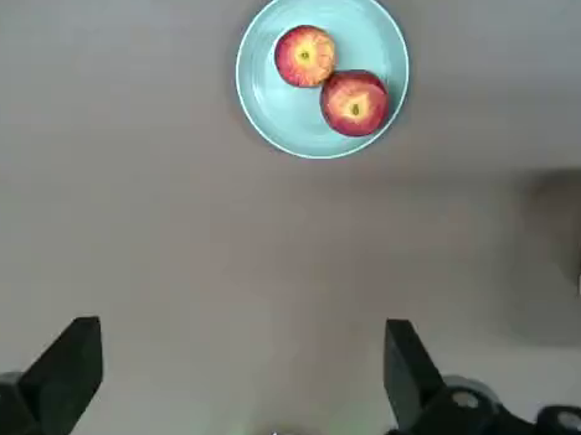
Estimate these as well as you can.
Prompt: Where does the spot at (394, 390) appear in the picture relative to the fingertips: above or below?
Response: below

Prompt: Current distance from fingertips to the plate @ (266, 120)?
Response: 44.1 centimetres

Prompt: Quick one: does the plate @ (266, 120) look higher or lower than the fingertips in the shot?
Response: higher

